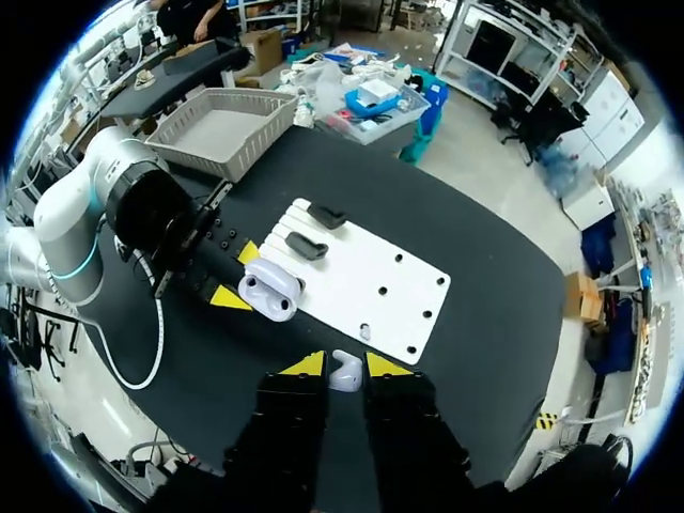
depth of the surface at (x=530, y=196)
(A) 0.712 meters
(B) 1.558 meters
(B)

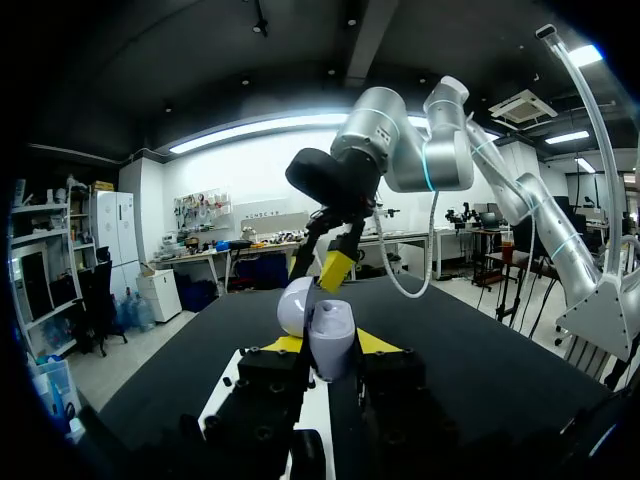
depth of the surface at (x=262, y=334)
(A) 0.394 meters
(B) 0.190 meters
(A)

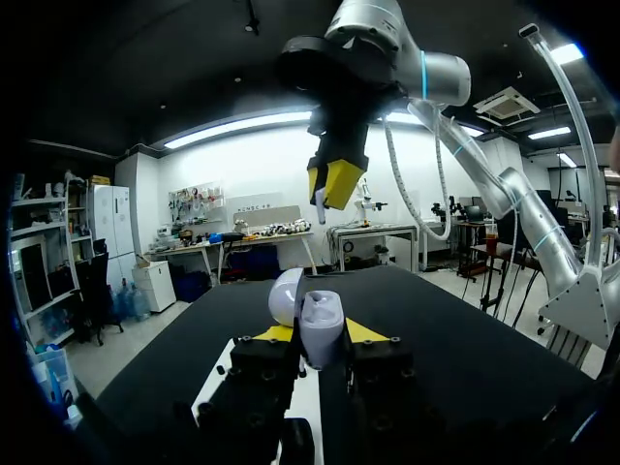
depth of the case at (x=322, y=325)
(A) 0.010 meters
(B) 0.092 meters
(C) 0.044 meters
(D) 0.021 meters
(B)

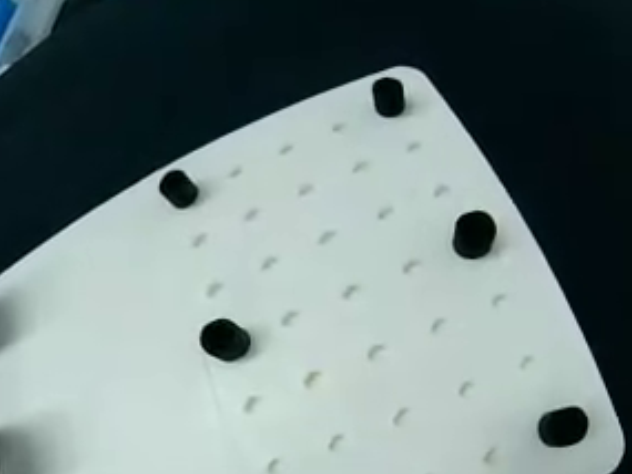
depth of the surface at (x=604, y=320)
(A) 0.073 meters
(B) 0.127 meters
(B)

